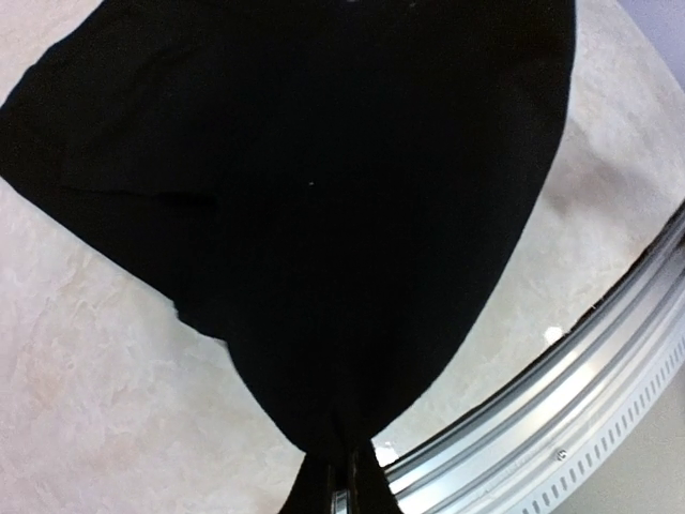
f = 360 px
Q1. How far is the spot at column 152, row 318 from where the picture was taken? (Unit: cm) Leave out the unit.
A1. 23

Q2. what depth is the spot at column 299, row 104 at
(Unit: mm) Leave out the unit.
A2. 260

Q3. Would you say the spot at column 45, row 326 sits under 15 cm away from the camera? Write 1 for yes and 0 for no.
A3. 0

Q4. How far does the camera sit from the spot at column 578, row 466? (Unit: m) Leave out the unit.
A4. 0.24

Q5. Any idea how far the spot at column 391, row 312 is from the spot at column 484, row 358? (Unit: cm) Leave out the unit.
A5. 9

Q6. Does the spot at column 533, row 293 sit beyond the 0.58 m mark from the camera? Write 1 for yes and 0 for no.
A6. 0

